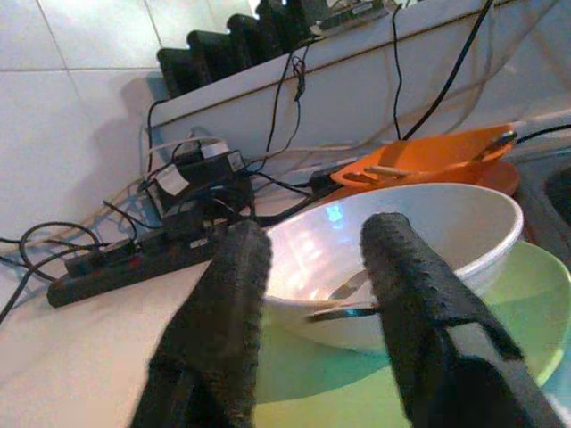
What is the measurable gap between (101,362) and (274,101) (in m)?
0.501

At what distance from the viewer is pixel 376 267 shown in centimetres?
9.2

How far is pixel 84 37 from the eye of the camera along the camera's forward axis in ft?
2.266

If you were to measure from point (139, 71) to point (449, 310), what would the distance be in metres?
0.887

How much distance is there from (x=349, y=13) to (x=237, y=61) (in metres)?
0.282

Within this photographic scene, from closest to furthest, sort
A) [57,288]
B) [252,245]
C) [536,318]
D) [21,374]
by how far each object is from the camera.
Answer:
[252,245] < [536,318] < [21,374] < [57,288]

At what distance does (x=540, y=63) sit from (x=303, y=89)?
0.332m

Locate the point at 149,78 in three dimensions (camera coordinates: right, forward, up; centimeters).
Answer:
(-32.1, 82.1, 31.3)

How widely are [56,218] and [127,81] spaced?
1.126 ft

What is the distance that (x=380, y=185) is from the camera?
35.5cm

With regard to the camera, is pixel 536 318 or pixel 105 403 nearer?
pixel 536 318

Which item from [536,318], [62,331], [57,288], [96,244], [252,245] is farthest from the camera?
[96,244]

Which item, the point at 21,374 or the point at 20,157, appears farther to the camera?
the point at 20,157

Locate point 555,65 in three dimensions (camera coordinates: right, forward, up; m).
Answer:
(0.365, 0.483, 0.202)

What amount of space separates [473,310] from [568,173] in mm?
474

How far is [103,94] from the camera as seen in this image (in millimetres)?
707

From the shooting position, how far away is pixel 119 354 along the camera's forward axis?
312mm

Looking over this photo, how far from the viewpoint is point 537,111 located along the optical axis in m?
0.517

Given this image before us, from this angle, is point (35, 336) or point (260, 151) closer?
point (35, 336)

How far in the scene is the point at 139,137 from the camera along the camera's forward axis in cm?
76.7

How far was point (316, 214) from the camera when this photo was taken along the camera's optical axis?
0.285 m

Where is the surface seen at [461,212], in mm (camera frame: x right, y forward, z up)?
(111, 227, 0)

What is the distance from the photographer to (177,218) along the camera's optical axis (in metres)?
0.461
